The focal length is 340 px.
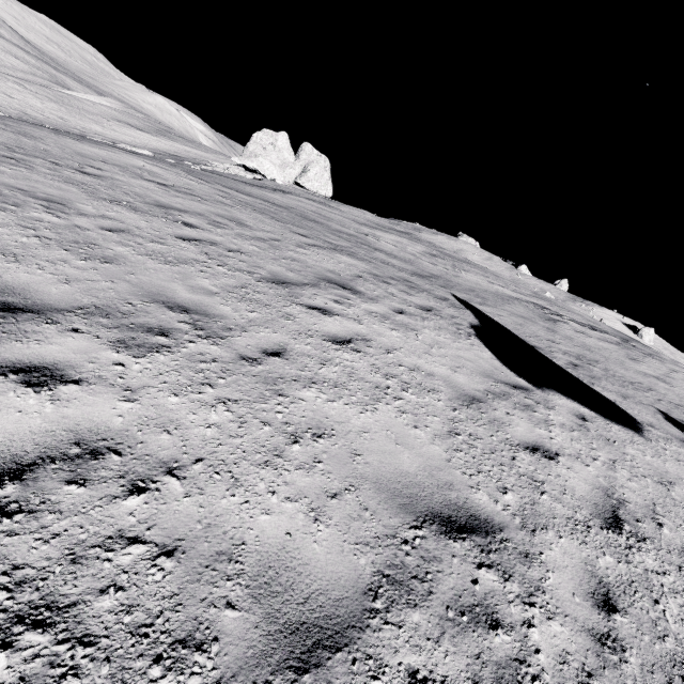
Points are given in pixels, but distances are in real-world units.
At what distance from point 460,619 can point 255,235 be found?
349 inches

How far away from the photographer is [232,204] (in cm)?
1142

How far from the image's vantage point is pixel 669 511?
4.67 meters

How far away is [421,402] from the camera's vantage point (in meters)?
4.79

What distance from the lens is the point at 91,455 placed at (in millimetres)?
2490

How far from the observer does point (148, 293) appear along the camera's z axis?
4668mm

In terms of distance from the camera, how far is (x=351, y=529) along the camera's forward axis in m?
2.72

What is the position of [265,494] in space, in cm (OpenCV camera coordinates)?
(-61, 121, 272)

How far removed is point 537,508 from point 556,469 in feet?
3.58

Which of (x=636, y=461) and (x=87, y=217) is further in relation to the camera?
(x=87, y=217)

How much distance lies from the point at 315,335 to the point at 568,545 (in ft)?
13.0

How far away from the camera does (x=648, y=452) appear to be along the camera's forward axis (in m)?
6.14

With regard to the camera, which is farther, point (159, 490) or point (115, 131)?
point (115, 131)

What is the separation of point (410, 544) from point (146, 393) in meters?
2.67

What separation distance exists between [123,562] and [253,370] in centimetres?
225

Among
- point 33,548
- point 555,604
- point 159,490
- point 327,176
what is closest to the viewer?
point 33,548

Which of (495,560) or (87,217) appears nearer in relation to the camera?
(495,560)

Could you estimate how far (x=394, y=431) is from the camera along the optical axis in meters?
4.00

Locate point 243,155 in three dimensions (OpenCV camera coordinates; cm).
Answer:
(-1146, -2163, 3966)

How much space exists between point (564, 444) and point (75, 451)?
609cm

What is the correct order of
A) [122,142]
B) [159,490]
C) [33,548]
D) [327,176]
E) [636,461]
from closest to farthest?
[33,548]
[159,490]
[636,461]
[122,142]
[327,176]

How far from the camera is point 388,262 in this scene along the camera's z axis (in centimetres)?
1347

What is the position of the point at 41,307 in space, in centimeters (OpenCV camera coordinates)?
(-323, -37, 367)
